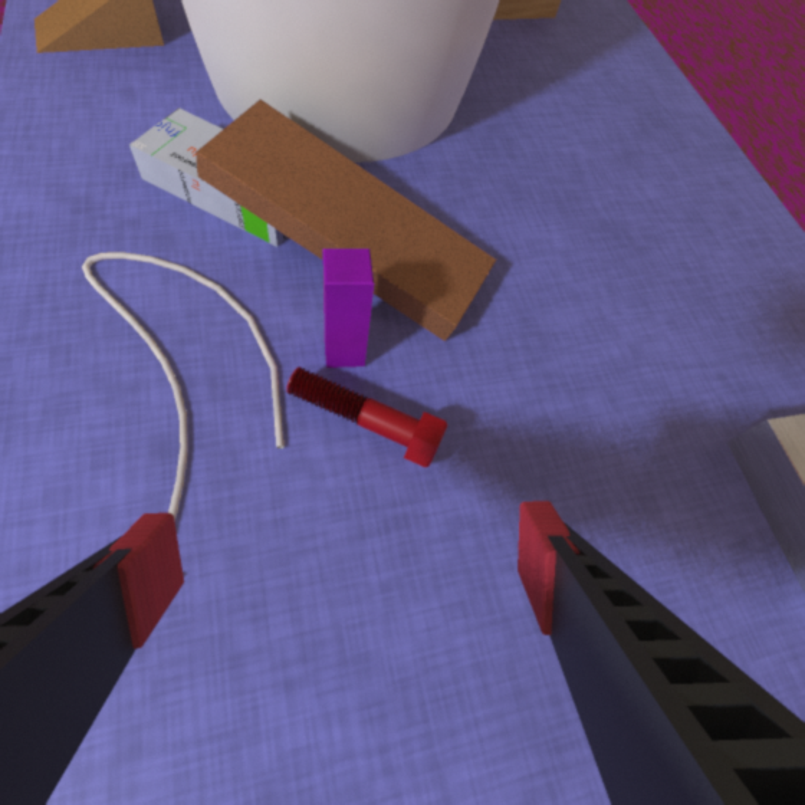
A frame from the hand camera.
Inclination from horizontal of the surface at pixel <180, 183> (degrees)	90
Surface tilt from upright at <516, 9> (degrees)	0
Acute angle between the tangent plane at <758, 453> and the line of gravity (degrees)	0
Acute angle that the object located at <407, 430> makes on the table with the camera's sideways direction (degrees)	23
